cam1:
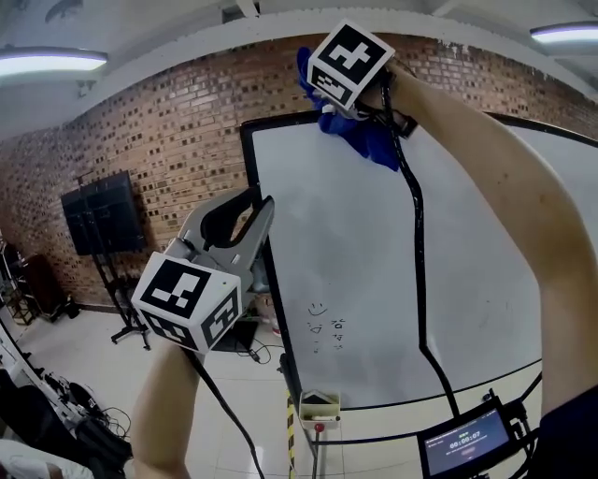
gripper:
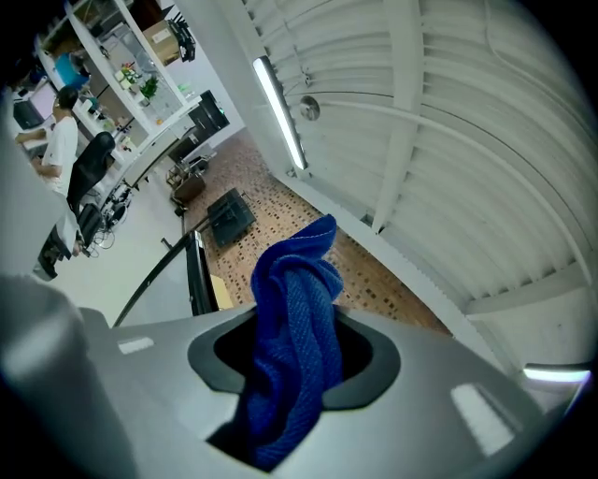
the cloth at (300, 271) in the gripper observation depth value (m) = 0.1
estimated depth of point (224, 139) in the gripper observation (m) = 4.6
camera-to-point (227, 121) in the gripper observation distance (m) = 4.3
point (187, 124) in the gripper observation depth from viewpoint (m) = 1.8
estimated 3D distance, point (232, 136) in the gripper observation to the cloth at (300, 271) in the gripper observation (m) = 6.9
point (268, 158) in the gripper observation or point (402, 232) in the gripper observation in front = point (402, 232) in the gripper observation
